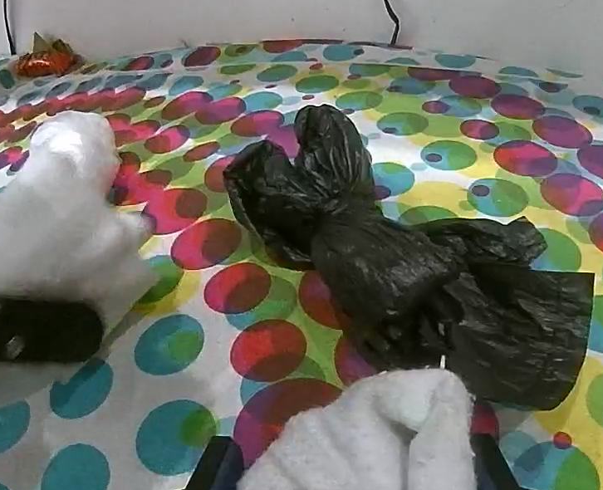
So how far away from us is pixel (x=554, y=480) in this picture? Around 10.7 cm.
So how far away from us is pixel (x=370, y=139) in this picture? Around 23.1 cm.
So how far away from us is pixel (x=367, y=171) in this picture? Around 17.4 cm.
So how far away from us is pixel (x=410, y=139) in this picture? Around 22.6 cm.
